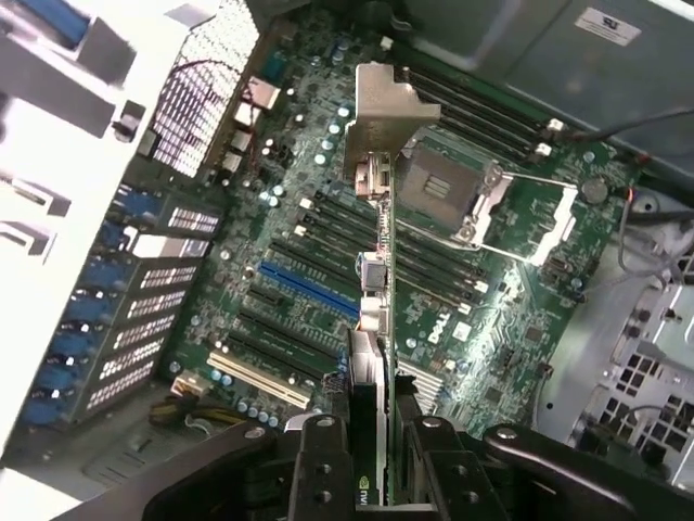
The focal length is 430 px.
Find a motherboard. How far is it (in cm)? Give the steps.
Location: (492, 282)
Edge pixels: (224, 187), (563, 331)
Size in the image = √((563 − 224)² + (331 − 187)²) = 368 px
Physical size ≈ 29.7 cm
Depth = focal length × physical size ÷ size in the image = 430 × 29.7 ÷ 368 = 34.7 cm
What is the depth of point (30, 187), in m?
0.336
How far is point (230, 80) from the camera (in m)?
0.290
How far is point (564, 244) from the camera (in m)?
0.342
